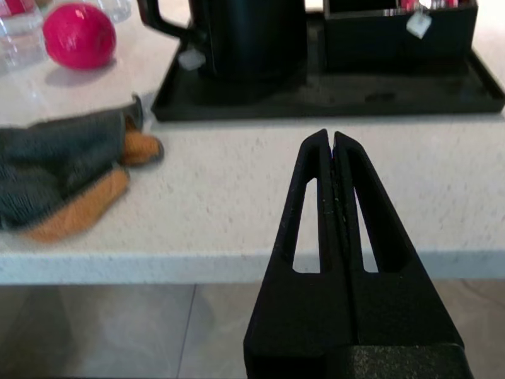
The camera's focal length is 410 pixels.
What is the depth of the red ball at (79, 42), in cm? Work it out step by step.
Physical span ≈ 7.5 cm
Edge pixels: (79, 2), (79, 69)
Span in the image = 69 - 2 = 67 px
Depth = focal length · physical span / span in the image = 410 · 7.5 / 67 = 45.9 cm
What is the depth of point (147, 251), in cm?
31.1
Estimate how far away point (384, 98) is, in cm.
42.6
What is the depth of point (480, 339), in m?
1.091
